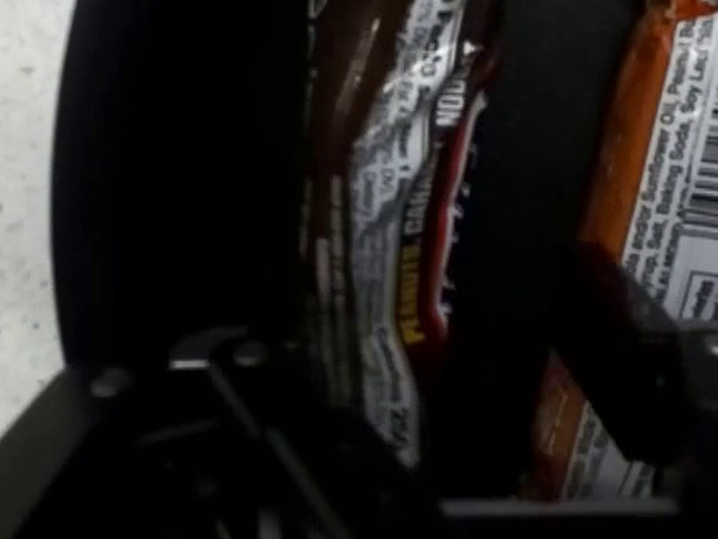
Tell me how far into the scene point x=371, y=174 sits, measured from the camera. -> About 0.163 metres.
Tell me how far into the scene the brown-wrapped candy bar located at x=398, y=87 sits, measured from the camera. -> About 0.160 metres.
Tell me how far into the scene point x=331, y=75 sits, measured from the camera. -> About 0.160 metres.
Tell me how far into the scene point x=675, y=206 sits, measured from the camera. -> About 0.166 metres.
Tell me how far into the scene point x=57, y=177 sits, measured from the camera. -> About 0.131 metres.
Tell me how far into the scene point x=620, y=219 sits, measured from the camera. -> About 0.169 metres.
